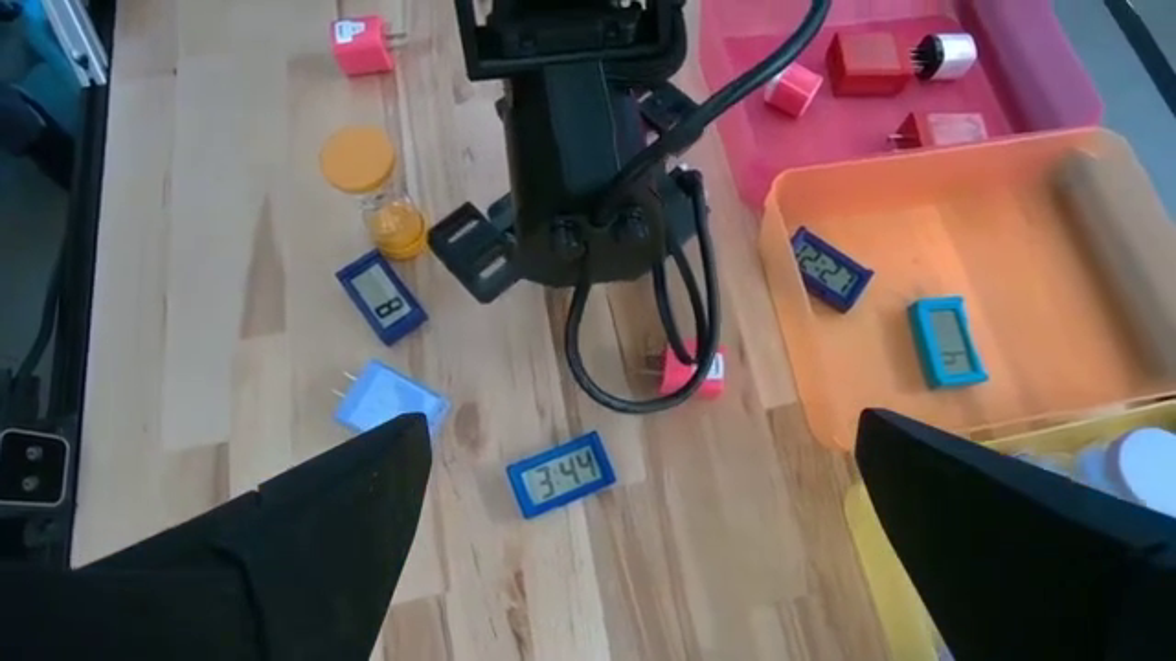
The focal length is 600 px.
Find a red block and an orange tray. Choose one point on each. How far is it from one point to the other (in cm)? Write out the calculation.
Red block: at (871, 67), depth ≈ 46.8 cm
Orange tray: at (952, 219), depth ≈ 45.4 cm
Offset across the image ≈ 13.5 cm
Depth offset = 46.8 − 45.4 = 1.4 cm
Total distance = √(offset across the image² + depth offset²) = √(13.5² + 1.4²) = 13.6 cm
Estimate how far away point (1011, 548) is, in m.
0.073
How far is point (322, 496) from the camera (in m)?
0.072
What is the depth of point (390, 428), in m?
0.096
